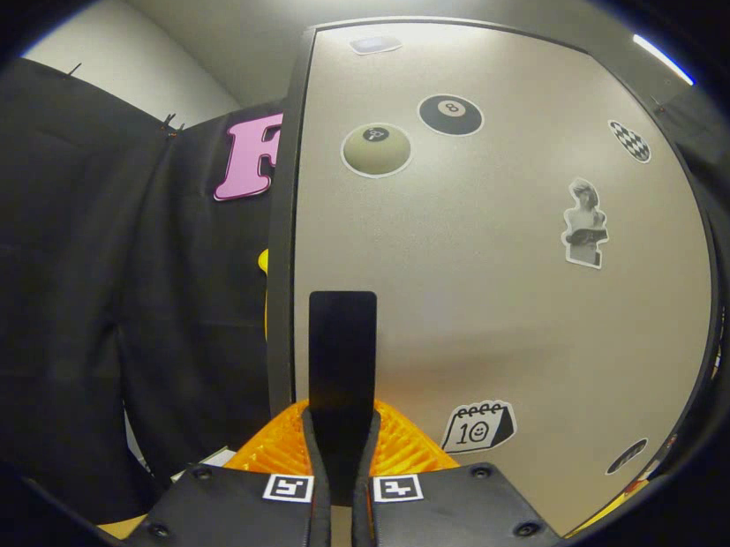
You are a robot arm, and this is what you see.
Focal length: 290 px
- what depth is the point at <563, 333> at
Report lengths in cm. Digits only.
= 13.1
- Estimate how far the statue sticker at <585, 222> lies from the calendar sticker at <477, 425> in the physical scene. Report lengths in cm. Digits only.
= 14.9
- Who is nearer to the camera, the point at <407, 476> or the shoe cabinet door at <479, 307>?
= point at <407, 476>
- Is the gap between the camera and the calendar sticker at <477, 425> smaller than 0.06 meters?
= No
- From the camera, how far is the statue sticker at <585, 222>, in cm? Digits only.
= 13.4
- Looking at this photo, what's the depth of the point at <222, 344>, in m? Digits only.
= 0.656
